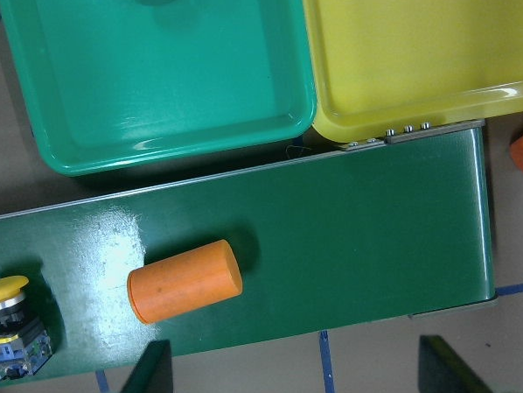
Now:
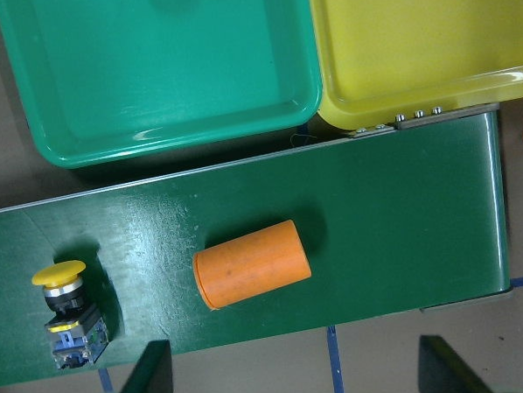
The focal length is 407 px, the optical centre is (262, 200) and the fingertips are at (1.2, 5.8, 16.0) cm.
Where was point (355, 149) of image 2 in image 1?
[343, 162]
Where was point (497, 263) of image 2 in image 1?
[481, 273]
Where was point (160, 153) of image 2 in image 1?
[160, 162]
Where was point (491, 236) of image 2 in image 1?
[476, 248]
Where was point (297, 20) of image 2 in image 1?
[294, 37]
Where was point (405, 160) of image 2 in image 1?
[393, 173]
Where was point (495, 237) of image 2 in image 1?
[480, 248]
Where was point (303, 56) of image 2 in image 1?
[299, 72]
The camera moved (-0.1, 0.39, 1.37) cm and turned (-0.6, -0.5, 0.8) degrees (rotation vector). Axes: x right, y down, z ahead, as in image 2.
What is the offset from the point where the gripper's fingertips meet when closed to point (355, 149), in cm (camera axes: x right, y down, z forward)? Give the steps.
Same point in image 1: (343, 162)
Lens distortion: small
Without the rotation = (343, 162) rotated by (0.6, 0.5, -0.8) degrees = (346, 156)
Shift in x = 346 - 355 = -9 px, too small to triangulate
Depth by eye: about 31.0 cm
Right of the camera = (x - centre x) * depth / focal length = (355 - 262) * 31.0 / 407 = 7.1 cm
Down from the camera = (y - centre y) * depth / focal length = (149 - 200) * 31.0 / 407 = -3.9 cm
From the fingertips = (right, down, depth) - fingertips = (7.1, -3.9, 31.0) - (1.2, 5.8, 16.0) = (5.9, -9.7, 15.0) cm
Between the fingers? no
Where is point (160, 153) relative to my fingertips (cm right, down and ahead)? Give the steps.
Same point in image 1: (160, 162)
Lens distortion: small
Without the rotation = (160, 162) rotated by (0.6, 0.5, -0.8) degrees = (163, 159)
Shift in y = 159 - 153 = 6 px, too small to triangulate
Depth by eye: about 37.9 cm
Right of the camera = (x - centre x) * depth / focal length = (160 - 262) * 37.9 / 407 = -9.5 cm
Down from the camera = (y - centre y) * depth / focal length = (153 - 200) * 37.9 / 407 = -4.4 cm
From the fingertips = (right, down, depth) - fingertips = (-9.5, -4.4, 37.9) - (1.2, 5.8, 16.0) = (-10.7, -10.2, 21.9) cm
Between the fingers? no
